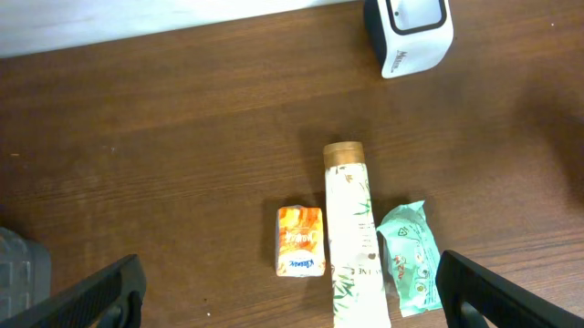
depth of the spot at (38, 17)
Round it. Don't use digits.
fifteen inches
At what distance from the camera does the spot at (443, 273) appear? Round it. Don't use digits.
four inches
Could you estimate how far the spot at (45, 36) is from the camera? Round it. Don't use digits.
sixteen inches
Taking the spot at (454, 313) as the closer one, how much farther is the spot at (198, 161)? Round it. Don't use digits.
twelve inches
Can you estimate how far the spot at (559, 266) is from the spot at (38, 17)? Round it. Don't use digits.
twenty-nine inches
